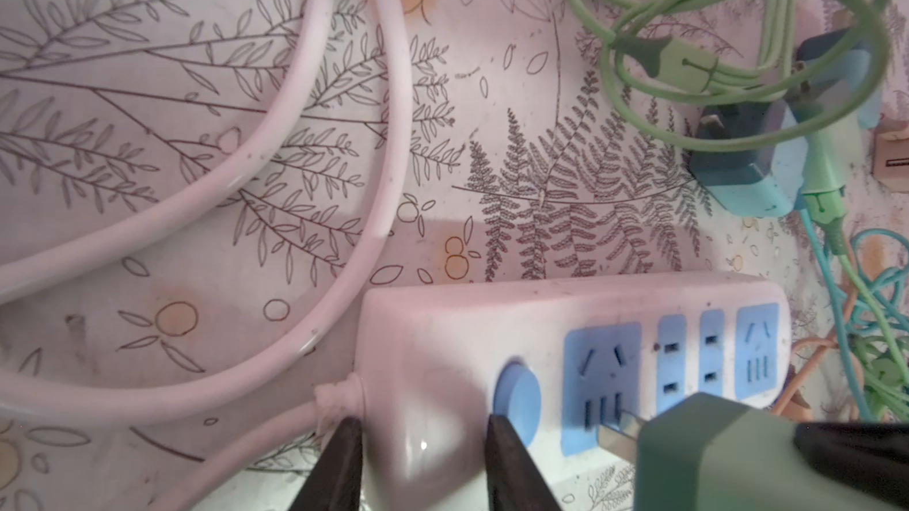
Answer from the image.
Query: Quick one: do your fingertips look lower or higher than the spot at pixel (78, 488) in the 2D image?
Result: In the 2D image, the fingertips appear higher than the spot at pixel (78, 488).
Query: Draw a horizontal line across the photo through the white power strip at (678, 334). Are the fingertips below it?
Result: Yes.
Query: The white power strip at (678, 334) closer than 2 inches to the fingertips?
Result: no
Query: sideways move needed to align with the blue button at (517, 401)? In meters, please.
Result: Roughly 0.020 meters right.
